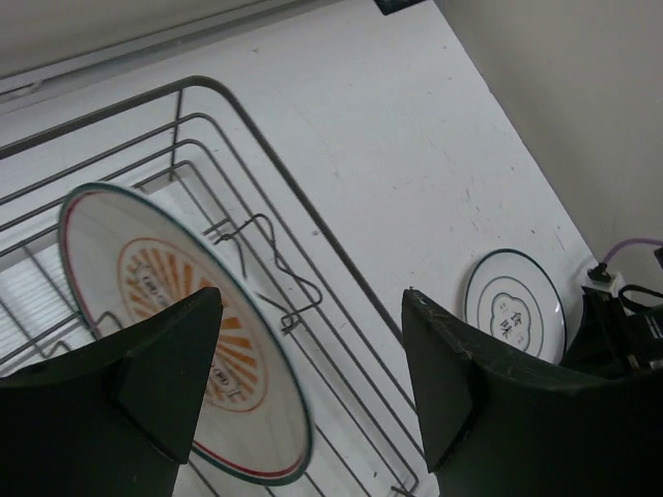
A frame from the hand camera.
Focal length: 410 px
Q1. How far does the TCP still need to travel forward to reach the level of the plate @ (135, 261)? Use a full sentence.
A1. Ignoring sideways offset, the plate @ (135, 261) is ahead of the fingertips along the gripper's pointing direction by 57mm.

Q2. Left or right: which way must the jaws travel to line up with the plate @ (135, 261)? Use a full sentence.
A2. Measured against the claw, the plate @ (135, 261) lies left.

